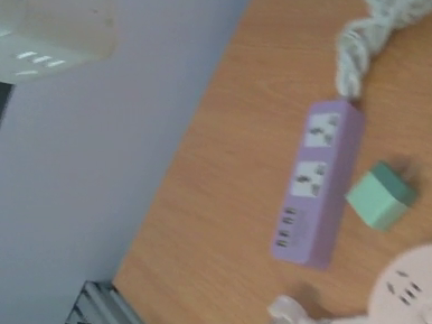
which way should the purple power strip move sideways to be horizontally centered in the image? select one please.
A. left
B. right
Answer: A
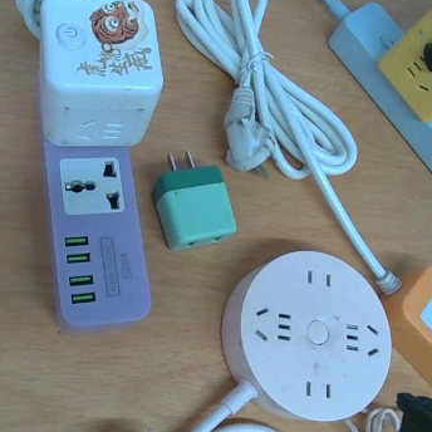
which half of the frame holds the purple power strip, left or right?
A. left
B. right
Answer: A
